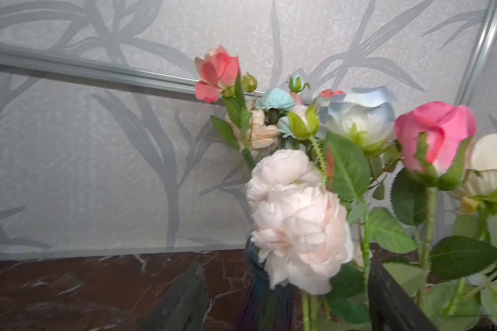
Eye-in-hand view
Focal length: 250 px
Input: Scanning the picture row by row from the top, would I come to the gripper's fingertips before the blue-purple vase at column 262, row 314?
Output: Yes
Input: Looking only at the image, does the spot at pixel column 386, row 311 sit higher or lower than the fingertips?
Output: Lower
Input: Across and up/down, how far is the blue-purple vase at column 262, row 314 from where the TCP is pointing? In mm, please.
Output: Left: 30 mm and down: 288 mm
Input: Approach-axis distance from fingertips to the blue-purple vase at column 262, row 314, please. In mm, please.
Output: About 153 mm
